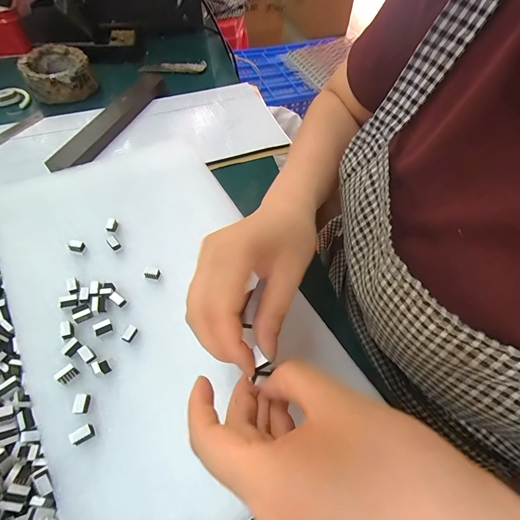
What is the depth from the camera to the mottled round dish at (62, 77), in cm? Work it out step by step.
Edges: (20, 74), (93, 74)
Real size across the line of sight ~ 10.3 cm
Size in pixels = 93 - 20 = 73 px
Focal length ~ 300 px
Distance = focal length * real size / size in pixels = 300 * 10.3 / 73 = 42.3 cm
